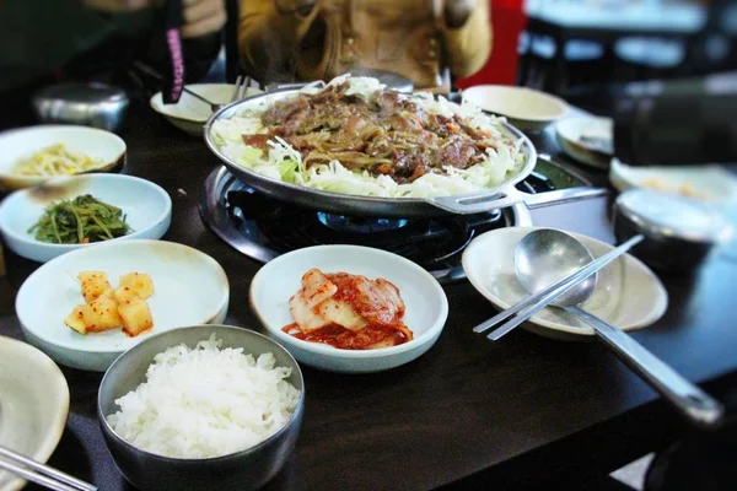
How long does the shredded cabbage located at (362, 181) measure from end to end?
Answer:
0.249 meters
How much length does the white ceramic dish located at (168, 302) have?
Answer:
0.146 meters
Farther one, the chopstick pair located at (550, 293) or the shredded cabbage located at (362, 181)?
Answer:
the shredded cabbage
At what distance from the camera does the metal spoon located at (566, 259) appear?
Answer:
0.616 meters
